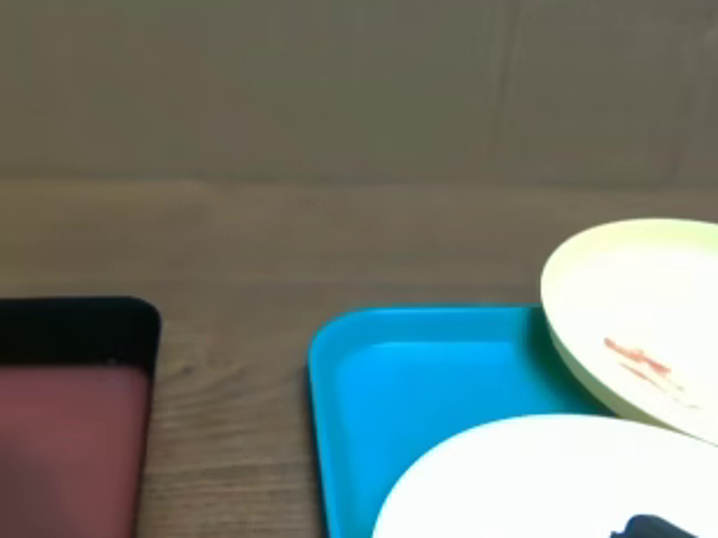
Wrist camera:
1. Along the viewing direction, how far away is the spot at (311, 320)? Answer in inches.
17.0
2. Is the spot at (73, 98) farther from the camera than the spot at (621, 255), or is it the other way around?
spot at (73, 98)
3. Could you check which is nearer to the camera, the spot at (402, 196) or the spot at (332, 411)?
spot at (332, 411)
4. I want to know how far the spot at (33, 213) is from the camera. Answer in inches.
20.8
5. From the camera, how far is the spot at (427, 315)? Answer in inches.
16.6
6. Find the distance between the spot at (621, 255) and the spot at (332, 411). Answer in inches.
8.3
